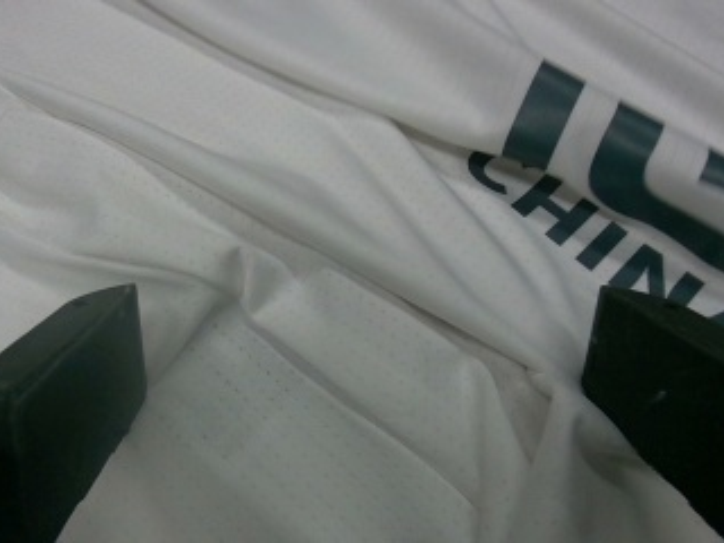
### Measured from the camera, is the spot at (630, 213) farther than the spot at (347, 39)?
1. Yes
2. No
2. No

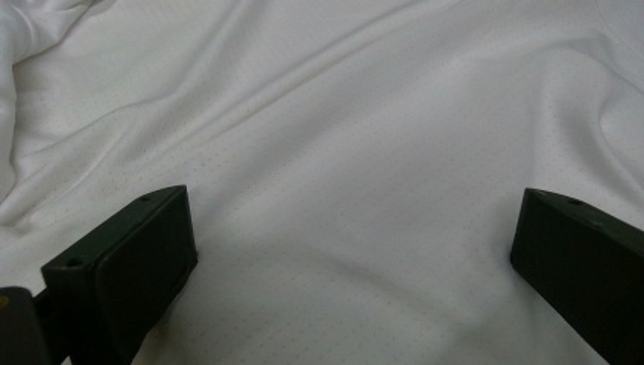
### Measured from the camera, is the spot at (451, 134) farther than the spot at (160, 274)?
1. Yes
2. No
1. Yes

